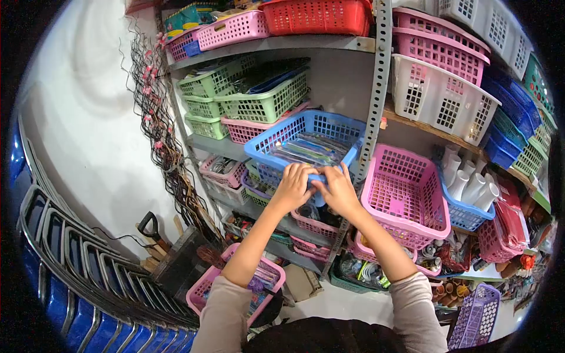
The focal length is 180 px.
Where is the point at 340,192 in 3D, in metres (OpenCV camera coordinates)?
(0.115, 0.038, 0.368)

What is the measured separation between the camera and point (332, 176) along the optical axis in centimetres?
37.7

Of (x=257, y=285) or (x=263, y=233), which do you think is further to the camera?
(x=257, y=285)

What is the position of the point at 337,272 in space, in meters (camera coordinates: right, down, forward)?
(0.366, 0.712, 1.133)

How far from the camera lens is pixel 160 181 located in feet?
2.784

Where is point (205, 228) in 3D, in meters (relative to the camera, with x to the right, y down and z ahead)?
(-0.621, 0.412, 1.241)

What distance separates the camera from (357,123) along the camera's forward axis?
2.239 feet

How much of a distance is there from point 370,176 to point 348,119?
0.291 m

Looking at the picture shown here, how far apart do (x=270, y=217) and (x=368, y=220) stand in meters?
0.221

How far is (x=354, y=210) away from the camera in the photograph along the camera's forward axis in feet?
1.175

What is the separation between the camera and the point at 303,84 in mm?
792

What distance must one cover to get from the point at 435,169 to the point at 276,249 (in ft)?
4.049

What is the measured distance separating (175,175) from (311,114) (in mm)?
830

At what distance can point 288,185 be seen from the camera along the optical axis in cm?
42.5

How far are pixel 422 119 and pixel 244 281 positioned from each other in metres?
0.627

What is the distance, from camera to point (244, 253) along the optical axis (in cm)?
40.0

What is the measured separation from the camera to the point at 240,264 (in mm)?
393

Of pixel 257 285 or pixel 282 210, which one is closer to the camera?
pixel 282 210

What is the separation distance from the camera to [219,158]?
3.633 feet

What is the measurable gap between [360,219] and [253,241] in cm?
24.9
